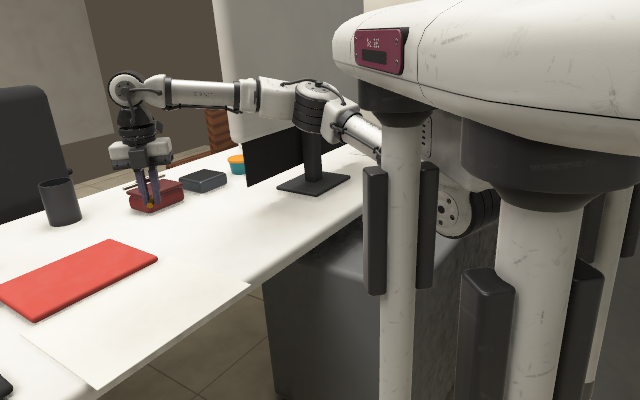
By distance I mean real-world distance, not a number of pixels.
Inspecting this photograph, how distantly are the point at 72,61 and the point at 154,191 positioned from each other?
6.178 metres

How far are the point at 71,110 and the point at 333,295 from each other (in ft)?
19.943

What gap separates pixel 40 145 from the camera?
1.571 meters

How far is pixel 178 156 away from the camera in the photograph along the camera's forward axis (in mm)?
5085

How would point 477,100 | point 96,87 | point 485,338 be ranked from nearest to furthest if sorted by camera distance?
point 477,100, point 485,338, point 96,87

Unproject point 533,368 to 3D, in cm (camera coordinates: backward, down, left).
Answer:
(-30.4, 11.5, -14.6)

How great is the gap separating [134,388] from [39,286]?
91.2 centimetres

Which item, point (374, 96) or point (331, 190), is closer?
point (374, 96)

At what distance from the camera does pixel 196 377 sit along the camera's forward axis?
176.7cm

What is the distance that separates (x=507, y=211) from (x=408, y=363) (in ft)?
1.371

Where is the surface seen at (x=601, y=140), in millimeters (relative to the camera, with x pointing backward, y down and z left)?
(-178, -24, -113)

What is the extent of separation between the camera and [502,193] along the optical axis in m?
0.275

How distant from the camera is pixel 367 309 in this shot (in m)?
1.241

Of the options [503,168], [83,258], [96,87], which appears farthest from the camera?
[96,87]

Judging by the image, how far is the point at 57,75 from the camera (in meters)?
5.868

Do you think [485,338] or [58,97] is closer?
[485,338]

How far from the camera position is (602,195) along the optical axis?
0.592 meters

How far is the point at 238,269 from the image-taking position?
3.460 feet

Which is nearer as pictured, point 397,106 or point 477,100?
point 477,100

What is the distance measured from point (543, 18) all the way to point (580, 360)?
0.818 feet

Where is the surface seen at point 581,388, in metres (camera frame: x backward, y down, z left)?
(-0.327, 0.138, -0.192)

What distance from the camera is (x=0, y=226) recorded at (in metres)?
1.404

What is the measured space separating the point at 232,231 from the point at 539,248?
1.060 m
